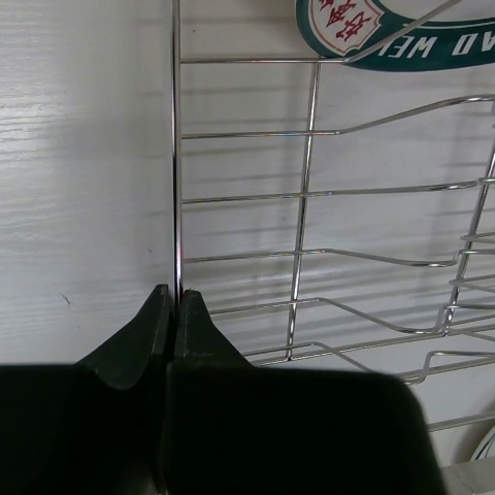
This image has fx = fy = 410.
The off-center distance of the dark-blue-rimmed plate seen at 481,31 from the gripper centerline is 0.136 m right.
Counting only the direction the gripper points, the rack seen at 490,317 is ahead of the jaw tips by 0.074 m.
In the pointing direction, the distance still to close between the jaws and the dark-blue-rimmed plate seen at 481,31 is 0.112 m.
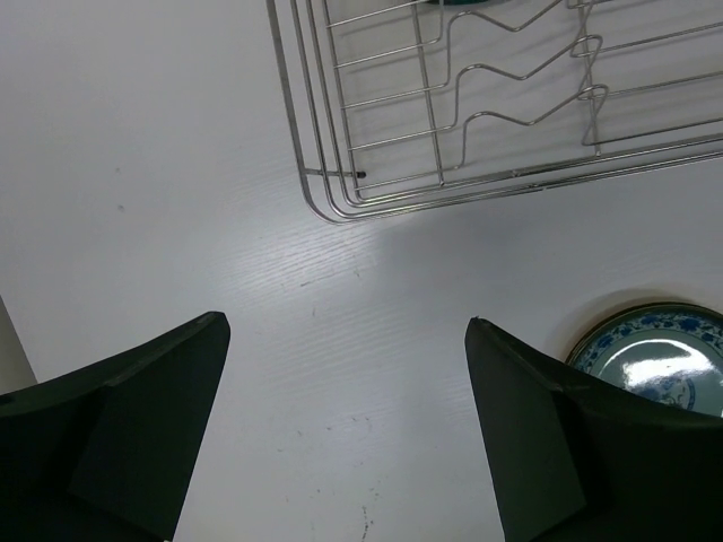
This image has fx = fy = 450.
The off-center distance of the blue-patterned plate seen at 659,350 from the gripper centerline is 0.230 m right.
Counting only the direction the gripper points, the blue-patterned plate is ahead of the jaw tips by 0.087 m.
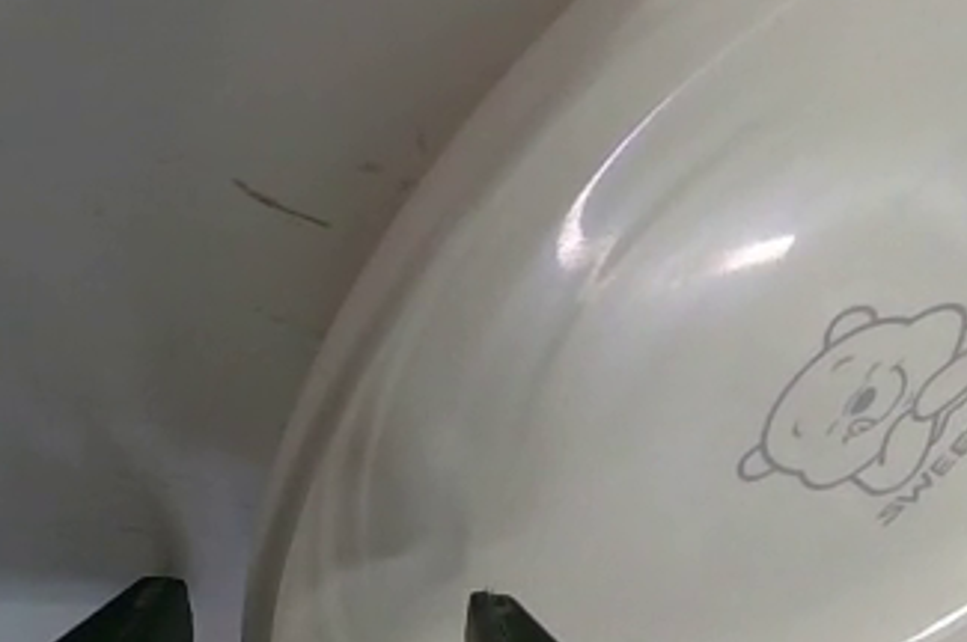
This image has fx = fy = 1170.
The off-center distance of the bear-print cream plate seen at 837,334 from the gripper centerline is 0.068 m right.
Counting only the direction the gripper points, the bear-print cream plate is ahead of the jaw tips by 0.030 m.
